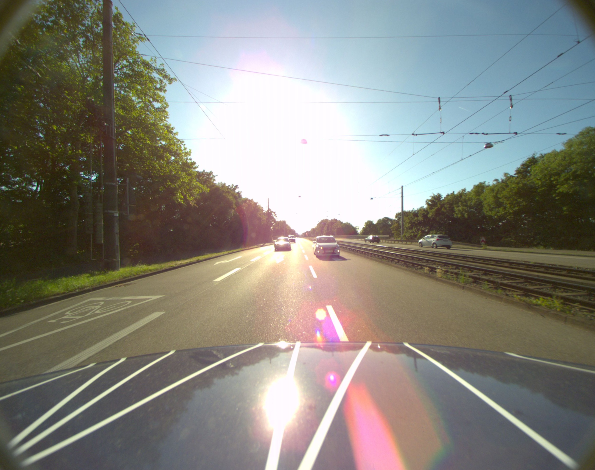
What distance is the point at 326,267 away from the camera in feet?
34.4

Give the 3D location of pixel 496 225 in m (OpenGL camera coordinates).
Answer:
(25.91, 1.49, -27.42)

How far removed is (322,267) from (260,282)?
12.3ft

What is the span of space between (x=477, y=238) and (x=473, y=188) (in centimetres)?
910

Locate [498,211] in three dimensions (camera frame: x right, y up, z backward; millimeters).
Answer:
(23197, 2938, -24289)

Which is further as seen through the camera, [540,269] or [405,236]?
[405,236]

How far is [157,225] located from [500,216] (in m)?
36.4

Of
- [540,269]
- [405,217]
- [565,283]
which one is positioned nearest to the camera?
[565,283]

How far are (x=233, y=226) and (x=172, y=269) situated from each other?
2176 cm

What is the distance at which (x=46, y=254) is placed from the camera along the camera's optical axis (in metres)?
11.1

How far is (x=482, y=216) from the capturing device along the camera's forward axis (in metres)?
29.1

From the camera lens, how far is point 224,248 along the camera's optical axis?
26.6 meters

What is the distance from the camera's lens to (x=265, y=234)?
52.1 metres

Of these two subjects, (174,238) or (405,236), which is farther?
(405,236)

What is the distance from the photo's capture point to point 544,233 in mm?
20481

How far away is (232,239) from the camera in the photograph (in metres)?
32.4

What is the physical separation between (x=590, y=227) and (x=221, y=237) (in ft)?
122

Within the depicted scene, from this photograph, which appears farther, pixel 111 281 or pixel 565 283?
pixel 111 281

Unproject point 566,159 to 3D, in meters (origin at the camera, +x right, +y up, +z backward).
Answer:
(23.86, 6.93, -18.62)

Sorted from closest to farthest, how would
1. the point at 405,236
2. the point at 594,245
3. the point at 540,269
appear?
the point at 540,269 → the point at 594,245 → the point at 405,236

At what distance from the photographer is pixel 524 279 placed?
6.84 m

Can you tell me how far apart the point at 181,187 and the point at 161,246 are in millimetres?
5741

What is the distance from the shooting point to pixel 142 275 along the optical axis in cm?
892
